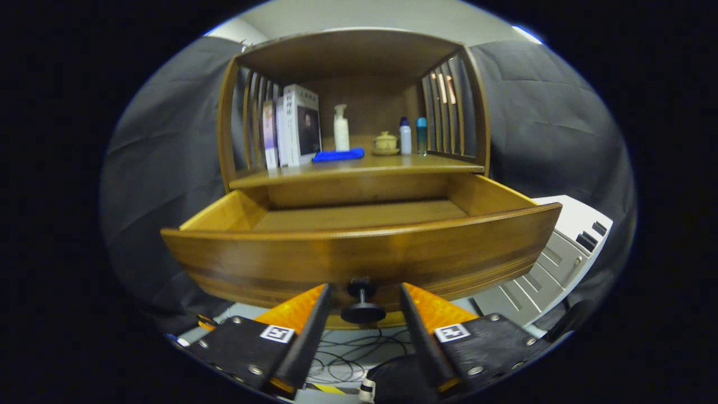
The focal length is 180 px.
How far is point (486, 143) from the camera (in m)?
0.29
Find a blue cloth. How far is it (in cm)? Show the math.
Location: (339, 155)
Edge pixels: (312, 157), (364, 152)
Apparent span = sqrt((364 - 312)**2 + (157 - 152)**2) = 52 px
Physical span ~ 14.4 cm
Distance from the camera = focal length * physical span / apparent span = 180 * 14.4 / 52 = 49.8 cm
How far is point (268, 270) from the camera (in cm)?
13.9
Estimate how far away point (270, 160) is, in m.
0.45
